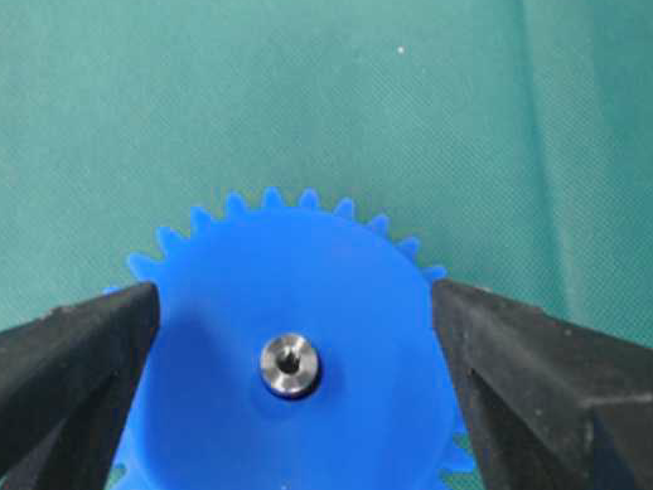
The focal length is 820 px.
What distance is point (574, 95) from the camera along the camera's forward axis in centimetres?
24.9

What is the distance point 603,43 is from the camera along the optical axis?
0.839ft

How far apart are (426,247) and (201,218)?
0.210ft

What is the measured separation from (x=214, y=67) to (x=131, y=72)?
24mm

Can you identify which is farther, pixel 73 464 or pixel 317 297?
pixel 317 297

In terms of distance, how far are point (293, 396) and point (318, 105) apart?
100mm

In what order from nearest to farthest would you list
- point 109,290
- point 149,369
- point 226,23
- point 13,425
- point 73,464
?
point 13,425
point 73,464
point 149,369
point 109,290
point 226,23

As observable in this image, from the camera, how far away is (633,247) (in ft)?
0.769

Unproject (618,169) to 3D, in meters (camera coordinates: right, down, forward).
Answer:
(0.085, -0.022, 0.242)

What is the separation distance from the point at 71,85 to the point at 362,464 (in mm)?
136

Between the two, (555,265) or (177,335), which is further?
(555,265)

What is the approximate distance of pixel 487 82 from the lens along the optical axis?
9.70 inches

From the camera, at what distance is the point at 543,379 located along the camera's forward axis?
0.099m

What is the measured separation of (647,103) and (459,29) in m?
0.061

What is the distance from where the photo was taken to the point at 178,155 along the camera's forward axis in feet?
0.746

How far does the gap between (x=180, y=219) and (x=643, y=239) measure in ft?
0.428

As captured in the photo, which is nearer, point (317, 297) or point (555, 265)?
point (317, 297)

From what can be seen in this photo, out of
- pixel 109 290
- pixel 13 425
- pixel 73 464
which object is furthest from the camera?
pixel 109 290

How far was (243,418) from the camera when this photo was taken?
0.547ft

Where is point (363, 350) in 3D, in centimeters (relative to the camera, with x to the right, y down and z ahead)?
(0.8, 2.3, 17.5)

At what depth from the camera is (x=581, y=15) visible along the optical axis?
25.8 cm

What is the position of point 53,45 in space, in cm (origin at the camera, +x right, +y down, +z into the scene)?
(-7.8, -5.7, 23.3)

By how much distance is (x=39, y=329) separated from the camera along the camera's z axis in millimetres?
112
